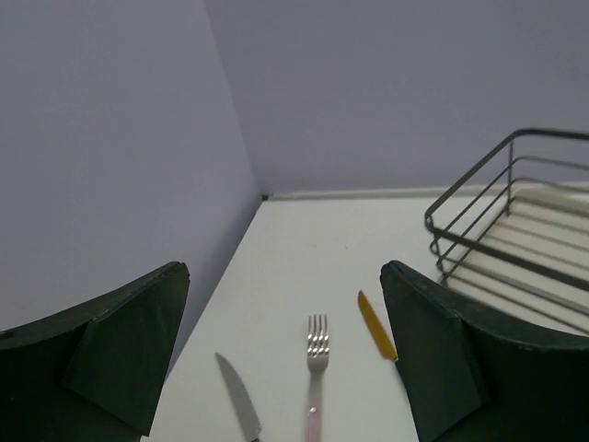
Nudging the gold-bladed knife at (x=383, y=345) sideways with fingers on its right side in the camera's view: away from the gripper or toward the gripper?
Answer:
Toward the gripper.
In image pixel coordinates, with x growing rightward, does the dark-handled knife at (x=250, y=424) have a larger x value than the gold-bladed knife at (x=383, y=345)?
Answer:
No.
Cropping in from just one edge, from which edge, bottom or top, would the dark-handled knife at (x=250, y=424) survive longer than the gold-bladed knife at (x=383, y=345)?
Answer:
Top.
